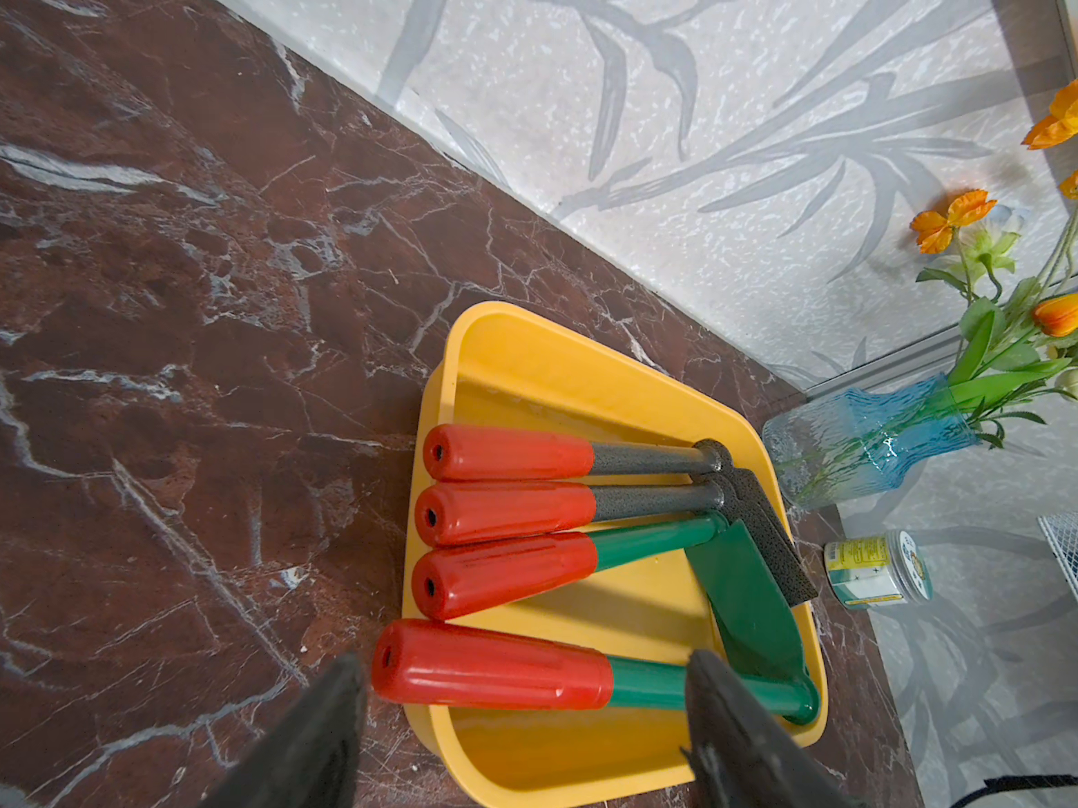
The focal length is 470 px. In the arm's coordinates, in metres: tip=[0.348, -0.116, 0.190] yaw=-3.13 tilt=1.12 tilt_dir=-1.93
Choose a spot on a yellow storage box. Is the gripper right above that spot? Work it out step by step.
Yellow storage box: at (512, 797)
Going straight down, the gripper lands at: (295, 689)
Offset right in the picture ≈ 0.077 m
Offset up in the picture ≈ -0.037 m
Picture right, in the arm's axes = (cos(yaw), sin(yaw)) = (cos(-3.13), sin(-3.13)) = (-1.000, -0.012)
Picture up, in the arm's axes = (-sin(yaw), cos(yaw)) = (0.012, -1.000)
Move = offset right × picture right + offset up × picture up = 0.077 × (-1.000, -0.012) + (-0.037) × (0.012, -1.000) = (-0.077, 0.036) m
New position = tip + move = (0.348, -0.116) + (-0.077, 0.036) = (0.271, -0.080) m
Distance to move = √((-0.077)² + 0.036²) = 0.085 m
Lined up (within 0.02 m)? 0.085 ≥ 0.02, so no
